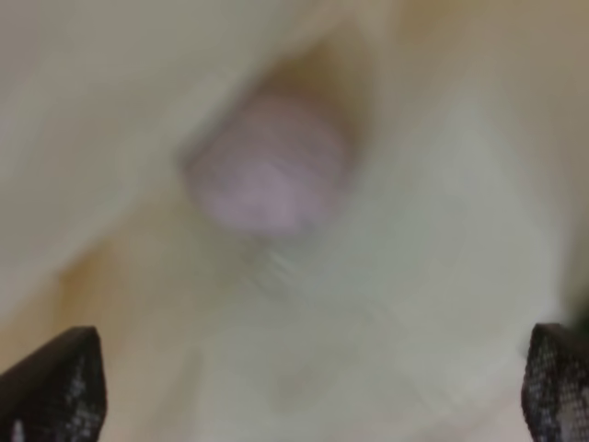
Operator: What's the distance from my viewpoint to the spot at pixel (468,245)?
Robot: about 22.9 centimetres
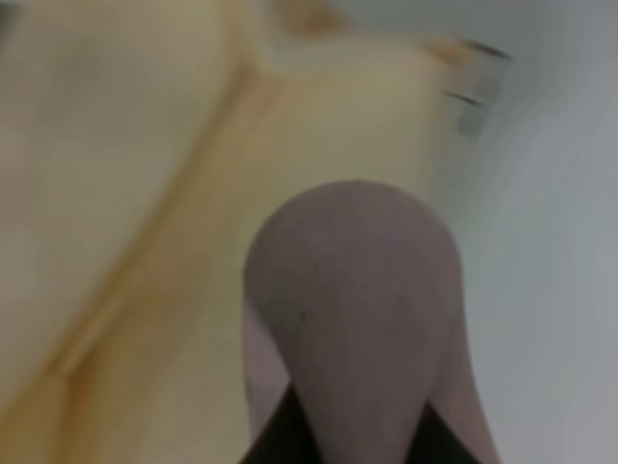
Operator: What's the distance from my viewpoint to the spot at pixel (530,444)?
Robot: about 33.0 centimetres
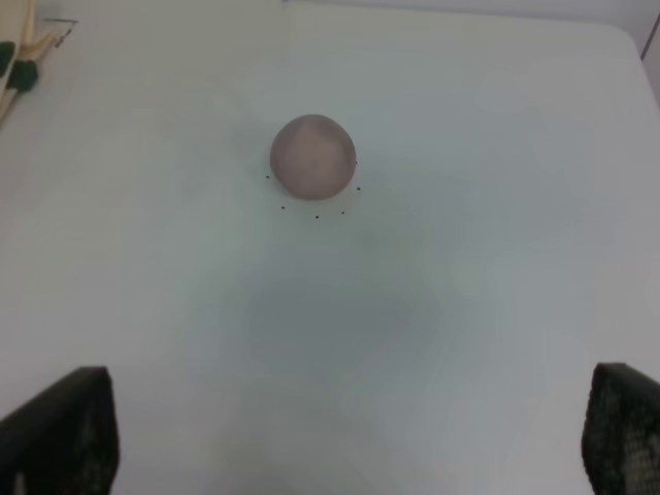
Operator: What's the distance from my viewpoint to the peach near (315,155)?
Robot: about 46.6 centimetres
